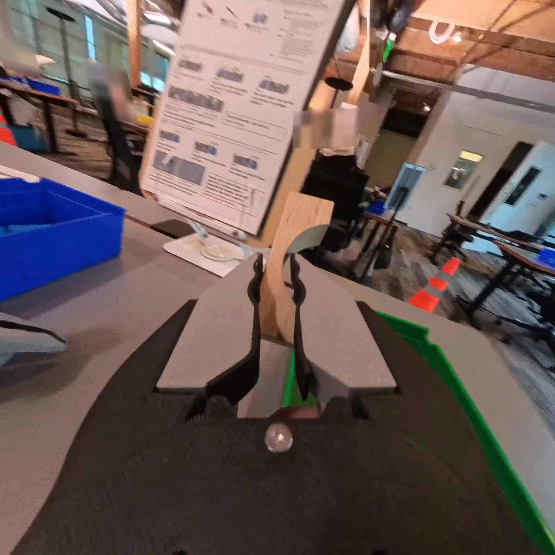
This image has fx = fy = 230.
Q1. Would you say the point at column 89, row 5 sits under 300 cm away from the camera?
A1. No

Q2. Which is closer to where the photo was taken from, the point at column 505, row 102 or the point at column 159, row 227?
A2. the point at column 159, row 227

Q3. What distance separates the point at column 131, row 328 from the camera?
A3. It's 35 cm away.

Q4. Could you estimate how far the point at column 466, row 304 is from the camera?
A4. Estimated at 270 cm.

